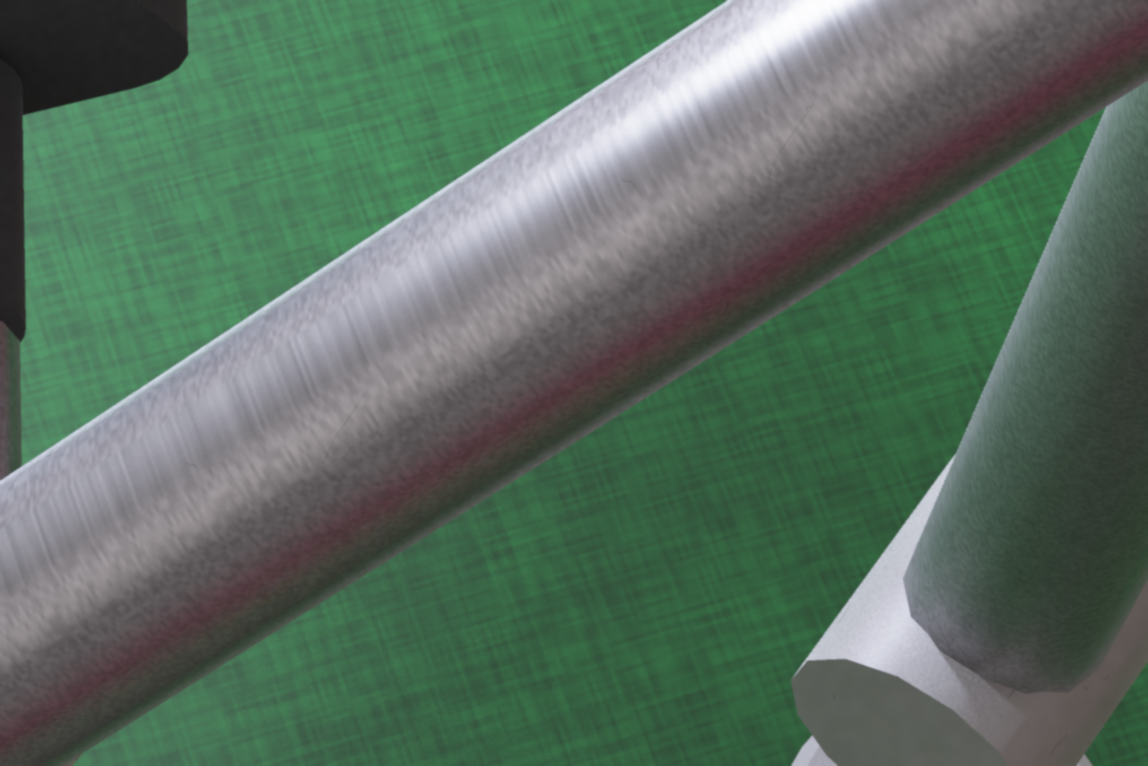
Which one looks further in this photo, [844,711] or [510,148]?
[844,711]

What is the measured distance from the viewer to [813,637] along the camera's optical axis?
1251 millimetres

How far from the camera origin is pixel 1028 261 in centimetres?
130.8

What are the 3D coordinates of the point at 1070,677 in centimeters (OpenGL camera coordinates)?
(10.6, -6.3, -106.6)

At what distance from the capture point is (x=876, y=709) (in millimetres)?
1081

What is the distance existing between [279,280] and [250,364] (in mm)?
464

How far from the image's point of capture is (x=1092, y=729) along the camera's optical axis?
42.83 inches

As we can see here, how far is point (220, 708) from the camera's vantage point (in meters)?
1.236

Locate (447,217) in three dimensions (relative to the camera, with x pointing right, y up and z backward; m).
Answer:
(-0.021, 0.027, -0.824)

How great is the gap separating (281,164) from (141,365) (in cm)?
7.1

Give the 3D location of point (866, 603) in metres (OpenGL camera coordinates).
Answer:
(0.064, -0.048, -1.084)

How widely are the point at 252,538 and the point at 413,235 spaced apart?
2.28 inches

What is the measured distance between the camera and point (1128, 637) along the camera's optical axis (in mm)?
1087

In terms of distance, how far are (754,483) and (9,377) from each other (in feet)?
1.315

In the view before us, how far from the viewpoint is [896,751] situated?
109.1 centimetres

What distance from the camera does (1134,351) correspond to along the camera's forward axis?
3.042 ft

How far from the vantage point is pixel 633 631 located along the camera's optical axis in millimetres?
1250

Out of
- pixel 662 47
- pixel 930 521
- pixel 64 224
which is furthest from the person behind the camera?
pixel 64 224

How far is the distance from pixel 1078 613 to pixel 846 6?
0.269 meters

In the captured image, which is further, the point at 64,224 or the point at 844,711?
the point at 64,224

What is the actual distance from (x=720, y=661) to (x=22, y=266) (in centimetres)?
37.3

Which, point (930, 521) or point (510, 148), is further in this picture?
point (930, 521)

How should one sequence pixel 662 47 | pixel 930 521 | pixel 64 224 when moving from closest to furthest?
pixel 662 47 → pixel 930 521 → pixel 64 224
